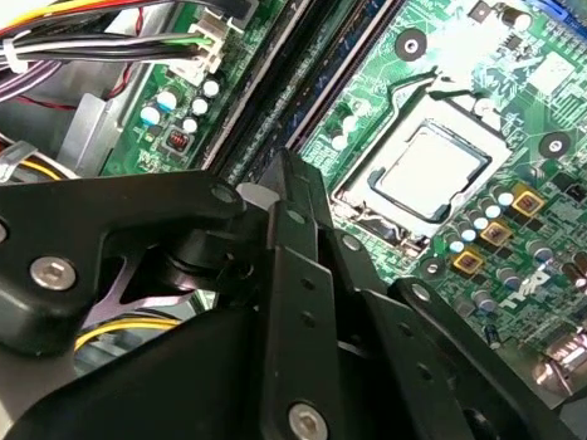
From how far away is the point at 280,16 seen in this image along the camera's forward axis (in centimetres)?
17.9

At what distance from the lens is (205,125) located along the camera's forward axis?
0.199 metres

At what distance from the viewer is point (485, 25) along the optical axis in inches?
7.35

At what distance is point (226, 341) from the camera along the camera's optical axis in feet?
0.269

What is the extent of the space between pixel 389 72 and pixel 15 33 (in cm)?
13.1

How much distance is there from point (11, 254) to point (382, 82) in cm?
16.0

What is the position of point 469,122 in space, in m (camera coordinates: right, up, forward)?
(0.069, 0.039, 0.202)

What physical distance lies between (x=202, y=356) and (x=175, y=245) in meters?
0.038

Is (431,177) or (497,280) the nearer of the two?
(431,177)

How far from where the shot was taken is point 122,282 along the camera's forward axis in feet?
0.329

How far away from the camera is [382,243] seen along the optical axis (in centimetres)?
23.6

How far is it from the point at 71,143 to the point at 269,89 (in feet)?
0.310

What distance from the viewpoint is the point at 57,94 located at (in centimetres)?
21.4

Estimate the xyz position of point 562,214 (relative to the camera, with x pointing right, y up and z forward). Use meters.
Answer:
(0.119, 0.003, 0.229)

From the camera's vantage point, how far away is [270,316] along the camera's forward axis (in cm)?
8.2

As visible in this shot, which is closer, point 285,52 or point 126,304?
point 126,304

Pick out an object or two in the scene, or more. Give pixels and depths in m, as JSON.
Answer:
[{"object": "square silver socket", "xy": [431, 174], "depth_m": 0.213}]

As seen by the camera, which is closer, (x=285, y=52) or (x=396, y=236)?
(x=285, y=52)
